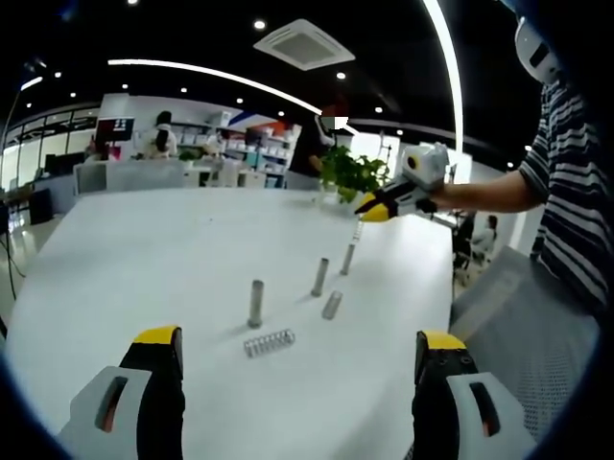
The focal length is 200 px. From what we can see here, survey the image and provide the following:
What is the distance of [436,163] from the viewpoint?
0.854ft

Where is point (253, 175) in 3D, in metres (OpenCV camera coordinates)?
(-0.791, -0.993, 3.090)

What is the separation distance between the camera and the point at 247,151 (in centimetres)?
409.8

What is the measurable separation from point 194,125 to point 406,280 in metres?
5.161

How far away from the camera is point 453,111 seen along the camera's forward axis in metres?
2.520

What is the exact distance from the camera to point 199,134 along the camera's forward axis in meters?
3.909

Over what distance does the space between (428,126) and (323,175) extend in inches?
174.46

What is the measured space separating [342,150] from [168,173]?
958 mm

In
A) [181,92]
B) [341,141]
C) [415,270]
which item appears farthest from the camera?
[341,141]

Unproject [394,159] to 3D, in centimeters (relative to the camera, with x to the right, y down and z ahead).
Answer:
(228.1, -194.5, 441.9)

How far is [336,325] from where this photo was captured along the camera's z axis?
23.7 cm

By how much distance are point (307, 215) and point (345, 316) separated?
0.583m

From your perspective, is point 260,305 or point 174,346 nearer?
point 174,346

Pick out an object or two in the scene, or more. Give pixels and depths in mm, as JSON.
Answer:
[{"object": "pins", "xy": [320, 276], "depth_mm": 281}]

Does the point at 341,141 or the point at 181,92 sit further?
the point at 341,141

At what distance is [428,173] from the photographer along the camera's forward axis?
0.270m

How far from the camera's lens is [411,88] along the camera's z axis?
2.491 meters

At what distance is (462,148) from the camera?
3.238 m
